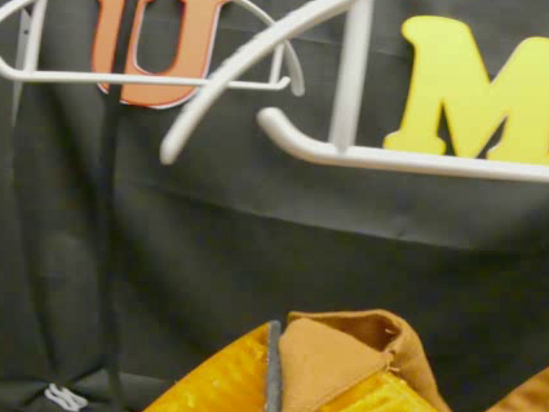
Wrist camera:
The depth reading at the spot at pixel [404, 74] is sixty-four centimetres.
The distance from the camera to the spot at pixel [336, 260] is seventy-five centimetres.
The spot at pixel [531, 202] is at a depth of sixty-five centimetres.
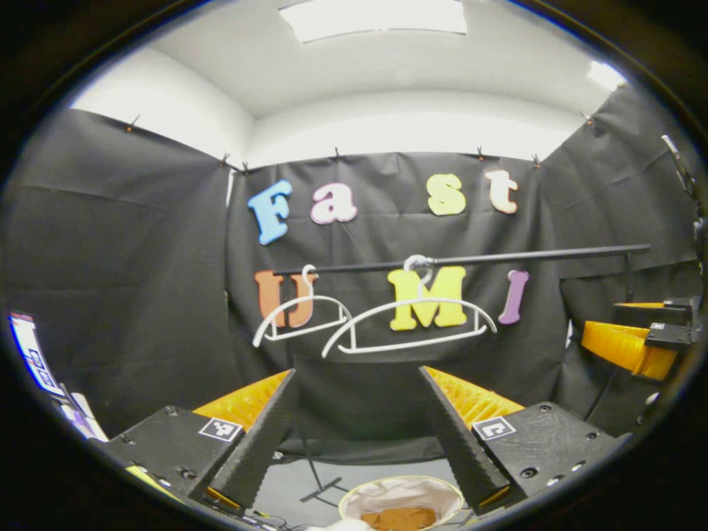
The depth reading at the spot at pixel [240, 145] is one hundred eighty-five centimetres.
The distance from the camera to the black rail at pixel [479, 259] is thirty-five centimetres.
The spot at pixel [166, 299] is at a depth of seventy-one centimetres.
